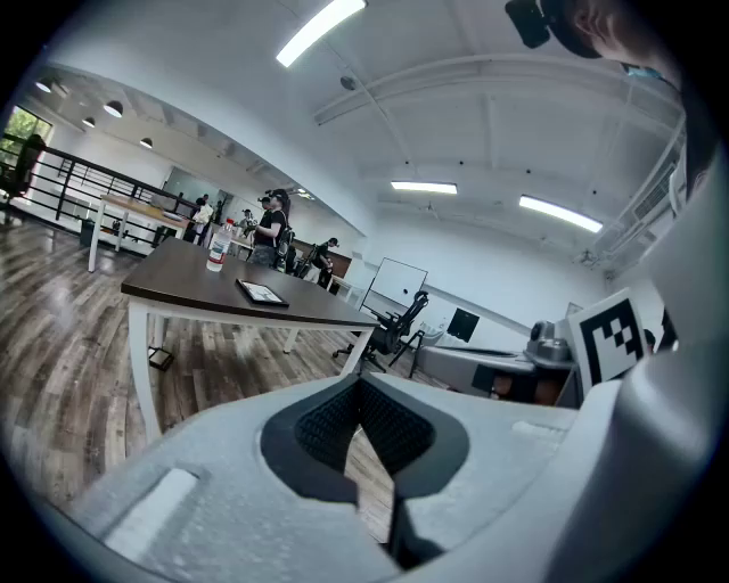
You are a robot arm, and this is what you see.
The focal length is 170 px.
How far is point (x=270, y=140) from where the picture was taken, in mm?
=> 2103mm.
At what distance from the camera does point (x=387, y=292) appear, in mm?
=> 3945mm.
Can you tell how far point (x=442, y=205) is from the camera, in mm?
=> 3415mm.
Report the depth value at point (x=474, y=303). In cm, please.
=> 306.7cm.
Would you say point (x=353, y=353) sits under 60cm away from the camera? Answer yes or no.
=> No.
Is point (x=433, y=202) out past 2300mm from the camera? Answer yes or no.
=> Yes.
